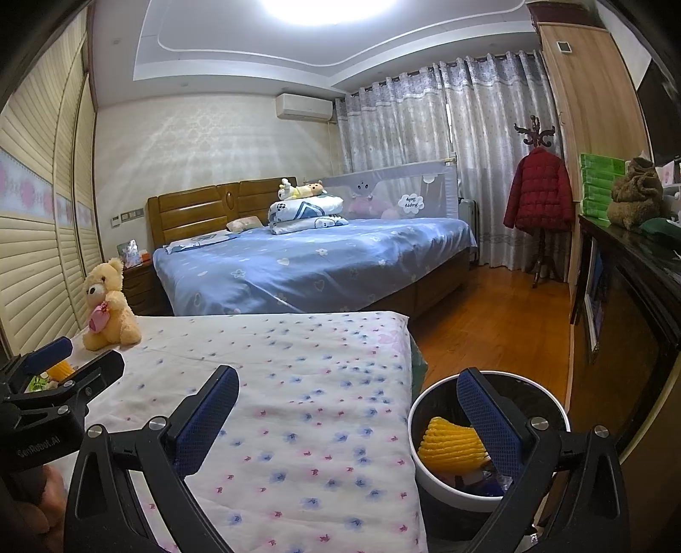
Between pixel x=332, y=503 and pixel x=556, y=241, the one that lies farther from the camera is pixel x=556, y=241.
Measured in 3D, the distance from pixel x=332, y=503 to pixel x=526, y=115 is 2.73 m.
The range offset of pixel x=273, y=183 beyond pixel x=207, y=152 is 0.56 m.
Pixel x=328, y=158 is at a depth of 3.27 m.
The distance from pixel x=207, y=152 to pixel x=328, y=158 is 1.66 m.
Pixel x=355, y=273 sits 0.93 m from the camera.
